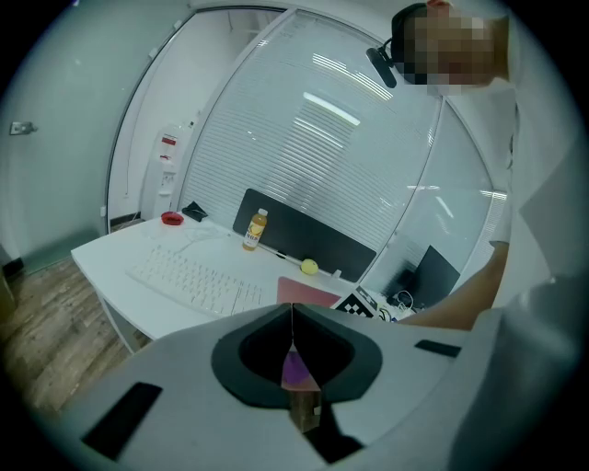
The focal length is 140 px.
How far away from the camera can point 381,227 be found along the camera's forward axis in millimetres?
732

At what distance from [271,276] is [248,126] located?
710 millimetres

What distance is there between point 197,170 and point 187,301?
2.191ft

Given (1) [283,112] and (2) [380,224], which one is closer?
(1) [283,112]

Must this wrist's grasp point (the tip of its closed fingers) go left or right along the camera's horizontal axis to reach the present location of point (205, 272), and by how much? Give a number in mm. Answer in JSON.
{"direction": "left", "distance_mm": 242}

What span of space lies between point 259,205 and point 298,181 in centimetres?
22.6

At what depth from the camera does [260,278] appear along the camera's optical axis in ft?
1.603

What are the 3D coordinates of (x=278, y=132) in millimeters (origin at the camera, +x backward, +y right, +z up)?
(-577, -64, 500)

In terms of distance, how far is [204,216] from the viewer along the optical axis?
63.7cm

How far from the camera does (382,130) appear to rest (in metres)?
0.568

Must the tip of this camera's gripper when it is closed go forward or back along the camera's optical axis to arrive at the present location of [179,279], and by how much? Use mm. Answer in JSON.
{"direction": "forward", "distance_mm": 168}

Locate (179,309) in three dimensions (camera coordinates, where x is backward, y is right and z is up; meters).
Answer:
(-0.236, -0.249, -0.162)

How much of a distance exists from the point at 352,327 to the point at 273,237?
25.67 inches

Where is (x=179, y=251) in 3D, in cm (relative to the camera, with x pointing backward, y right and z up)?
(-39.0, -37.3, -5.0)

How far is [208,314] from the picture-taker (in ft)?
0.863

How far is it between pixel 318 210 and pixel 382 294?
0.785m

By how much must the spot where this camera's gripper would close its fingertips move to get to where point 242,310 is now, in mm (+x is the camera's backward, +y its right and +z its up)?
(-192, -127, -125)

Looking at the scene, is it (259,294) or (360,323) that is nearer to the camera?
(360,323)

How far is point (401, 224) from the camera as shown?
71.9cm

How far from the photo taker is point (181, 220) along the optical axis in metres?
0.517

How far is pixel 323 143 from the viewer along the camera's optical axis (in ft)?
1.958

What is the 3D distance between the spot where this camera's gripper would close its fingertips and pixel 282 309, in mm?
22

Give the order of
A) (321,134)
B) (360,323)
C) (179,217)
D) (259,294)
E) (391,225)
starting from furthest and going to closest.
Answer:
(391,225) > (321,134) > (179,217) > (259,294) > (360,323)

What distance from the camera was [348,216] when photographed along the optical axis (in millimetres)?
709

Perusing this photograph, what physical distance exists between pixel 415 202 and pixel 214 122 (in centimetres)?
123.1

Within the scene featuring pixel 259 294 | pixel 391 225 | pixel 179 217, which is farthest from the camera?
pixel 391 225
